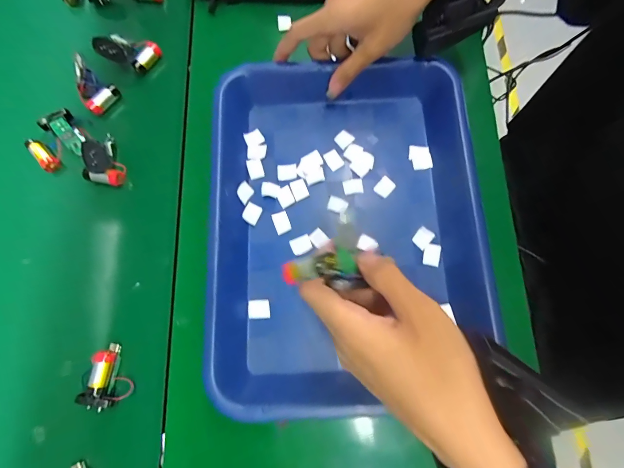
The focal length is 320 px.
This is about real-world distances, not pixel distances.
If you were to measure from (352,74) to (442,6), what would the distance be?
9.3 cm

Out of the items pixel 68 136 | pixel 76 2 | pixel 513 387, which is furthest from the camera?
pixel 76 2

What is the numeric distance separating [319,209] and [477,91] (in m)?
0.215

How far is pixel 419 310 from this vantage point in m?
0.189

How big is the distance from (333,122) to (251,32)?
172mm

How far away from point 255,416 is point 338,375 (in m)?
0.078

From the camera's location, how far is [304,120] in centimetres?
35.6

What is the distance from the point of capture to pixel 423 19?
0.288m

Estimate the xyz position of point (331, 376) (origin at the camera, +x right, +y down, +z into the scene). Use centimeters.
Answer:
(1.8, 12.7, 28.4)

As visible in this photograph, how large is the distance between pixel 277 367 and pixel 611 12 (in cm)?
47.2

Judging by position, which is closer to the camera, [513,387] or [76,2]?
[513,387]

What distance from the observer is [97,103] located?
35.0cm

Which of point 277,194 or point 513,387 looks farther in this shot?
point 277,194

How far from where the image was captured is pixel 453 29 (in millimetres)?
296

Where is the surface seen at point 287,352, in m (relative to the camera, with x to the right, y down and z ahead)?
(-0.023, 0.111, 0.295)

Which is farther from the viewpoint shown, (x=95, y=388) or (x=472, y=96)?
(x=472, y=96)

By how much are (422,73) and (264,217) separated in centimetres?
22.4

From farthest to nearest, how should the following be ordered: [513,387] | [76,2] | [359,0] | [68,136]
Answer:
[76,2], [68,136], [359,0], [513,387]

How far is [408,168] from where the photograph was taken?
0.334 metres

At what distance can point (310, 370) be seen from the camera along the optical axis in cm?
28.9

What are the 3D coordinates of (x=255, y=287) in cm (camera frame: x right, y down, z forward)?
(-5.6, 5.3, 31.2)

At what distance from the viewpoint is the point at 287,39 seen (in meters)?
0.307

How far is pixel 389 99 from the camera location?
349mm
